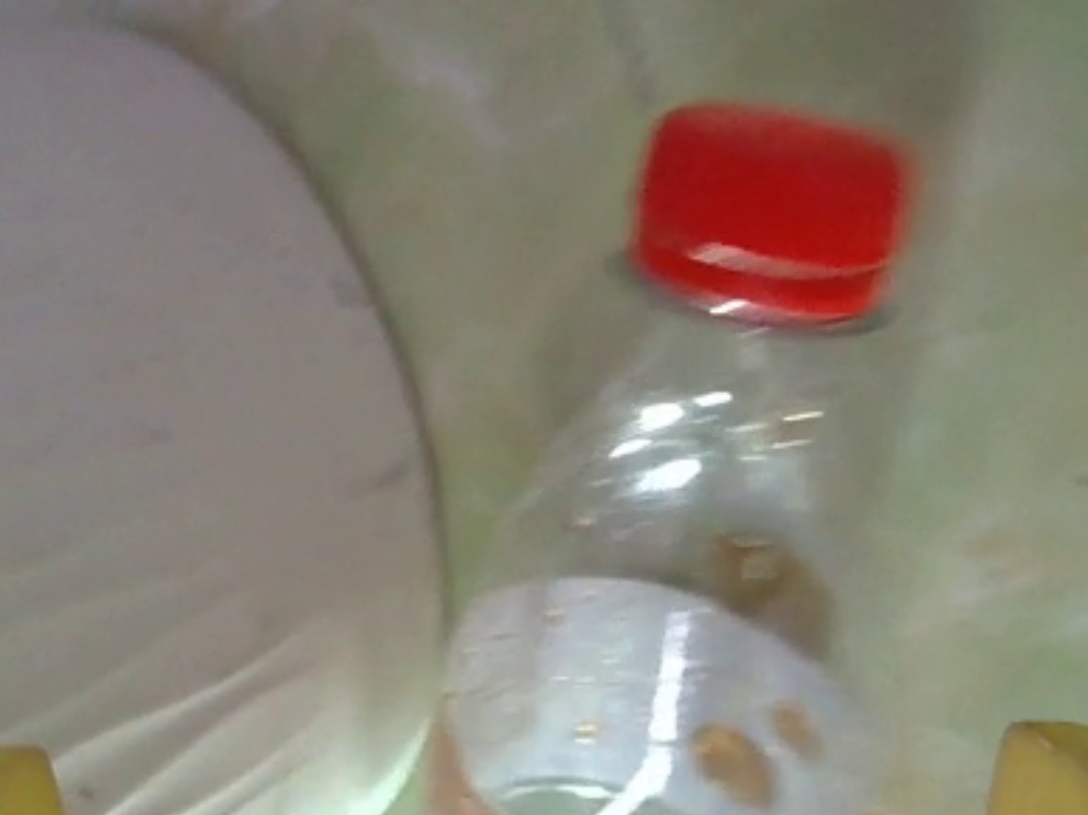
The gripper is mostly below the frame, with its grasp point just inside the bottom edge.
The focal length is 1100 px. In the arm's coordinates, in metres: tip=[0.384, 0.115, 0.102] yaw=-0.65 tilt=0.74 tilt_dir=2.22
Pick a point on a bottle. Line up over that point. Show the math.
Bottle: pixel (680, 726)
Going straight down, the gripper lands at: (923, 495)
Offset right in the image ≈ -0.013 m
Offset up in the image ≈ -0.021 m
Image right, in the arm's axes = (cos(yaw), sin(yaw)) = (cos(-0.65), sin(-0.65)) = (0.796, -0.605)
Image up, in the arm's axes = (-sin(yaw), cos(yaw)) = (0.605, 0.796)
Move = offset right × image right + offset up × image up = -0.013 × (0.796, -0.605) + (-0.021) × (0.605, 0.796) = (-0.023, -0.009) m
Goal = tip + move = (0.384, 0.115) + (-0.023, -0.009) = (0.361, 0.106) m
Length of the move = √((-0.023)² + (-0.009)²) = 0.025 m
Lined up already (within 0.02 m)? 0.025 ≥ 0.02, so no
